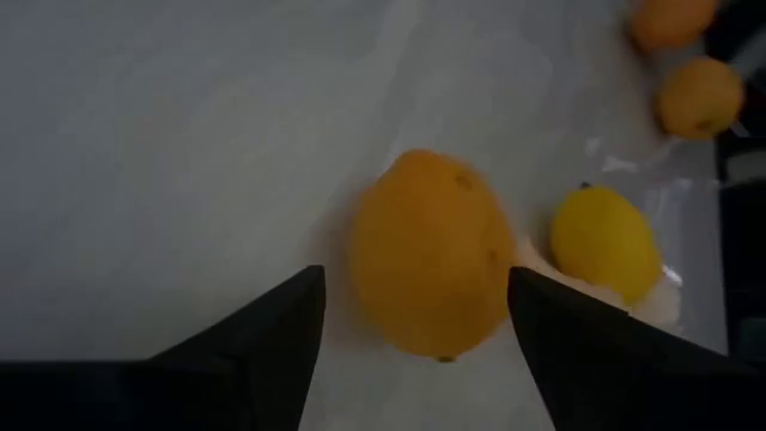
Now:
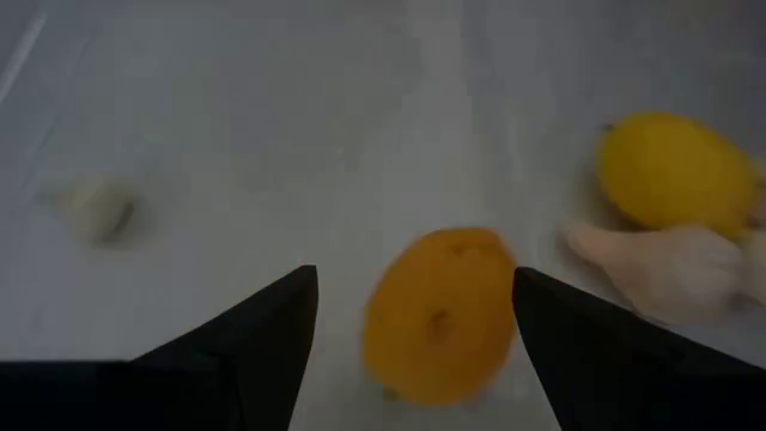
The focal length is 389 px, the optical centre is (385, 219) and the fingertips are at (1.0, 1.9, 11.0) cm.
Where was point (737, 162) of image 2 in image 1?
[655, 259]
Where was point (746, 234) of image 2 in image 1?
[637, 305]
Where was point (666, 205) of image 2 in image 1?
[596, 266]
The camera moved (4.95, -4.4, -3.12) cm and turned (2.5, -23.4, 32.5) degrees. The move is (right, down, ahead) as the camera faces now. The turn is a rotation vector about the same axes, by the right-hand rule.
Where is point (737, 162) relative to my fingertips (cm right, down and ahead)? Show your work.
Match in image 1: (655, 259)
Lens distortion: small
With the camera's turn undone = (655, 259) rotated by (-2.5, 23.4, -32.5) degrees = (966, 8)
Disparity in x = 966 - 737 = 229 px
Pixels from centre = 966 - 385 = 581 px
Depth = (focal length · move right - pixels from centre · move ahead) / disparity = (389 · 4.95 - 581 · (-3.12)) / 229 = (1925.55 - (-1812.72)) / 229 = 3738.27 / 229 = 16.3 cm
Right of the camera ≈ 15.0 cm
Down from the camera ≈ -2.4 cm
From the fingertips = (right, down, depth) - fingertips = (15.0, -2.4, 16.3) - (1.0, 1.9, 11.0) = (14.0, -4.3, 5.3) cm
Between the fingers? no
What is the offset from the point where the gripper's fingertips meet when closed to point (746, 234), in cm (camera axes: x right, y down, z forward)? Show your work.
Match in image 1: (637, 305)
Lens distortion: small
With the camera's turn undone = (637, 305) rotated by (-2.5, 23.4, -32.5) degrees = (982, 83)
Disparity in x = 982 - 746 = 236 px
Pixels from centre = 982 - 385 = 597 px
Depth = (focal length · move right - pixels from centre · move ahead) / disparity = (389 · 4.95 - 597 · (-3.12)) / 236 = (1925.55 - (-1862.64)) / 236 = 3788.19 / 236 = 16.1 cm
Right of the camera ≈ 15.1 cm
Down from the camera ≈ 0.6 cm
From the fingertips = (right, down, depth) - fingertips = (15.1, 0.6, 16.1) - (1.0, 1.9, 11.0) = (14.1, -1.3, 5.1) cm
Between the fingers? no
